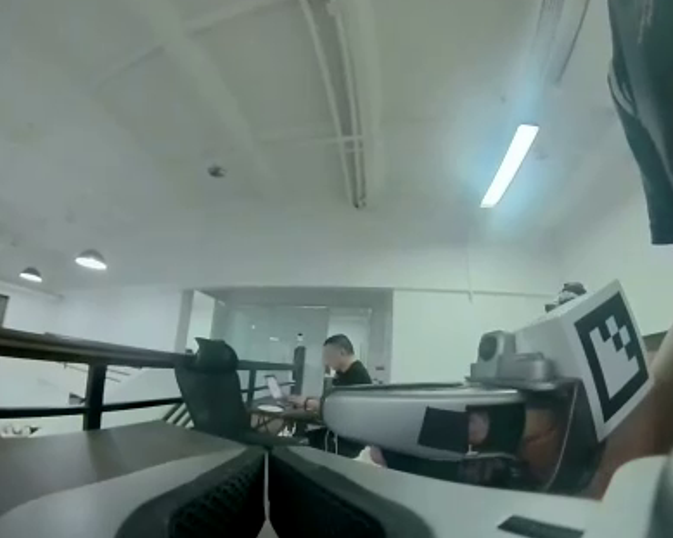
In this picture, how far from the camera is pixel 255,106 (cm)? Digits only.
260
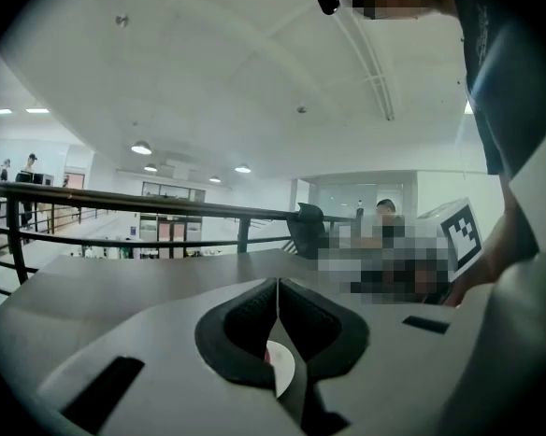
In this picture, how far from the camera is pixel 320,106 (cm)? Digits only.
263
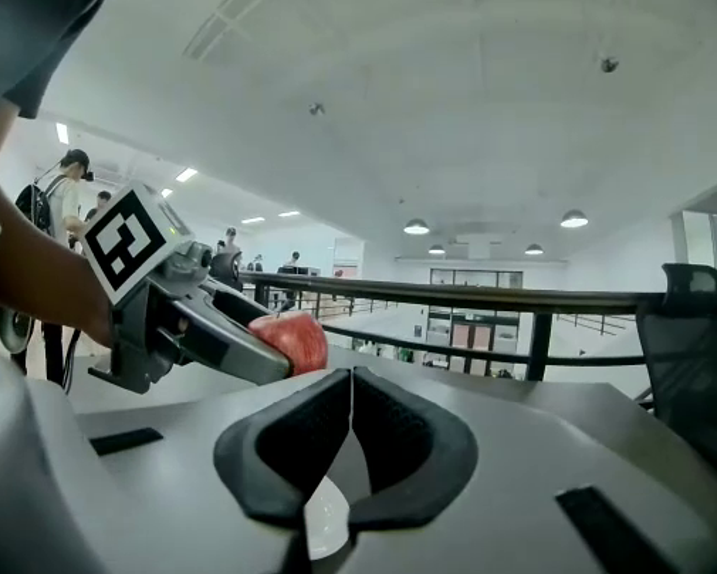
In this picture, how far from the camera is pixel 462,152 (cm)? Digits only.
307
